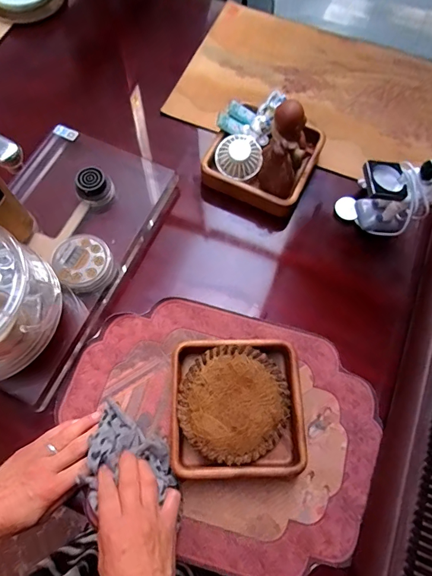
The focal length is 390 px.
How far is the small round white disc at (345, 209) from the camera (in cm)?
56.6
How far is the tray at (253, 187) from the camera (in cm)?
55.1
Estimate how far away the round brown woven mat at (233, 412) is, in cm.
44.1
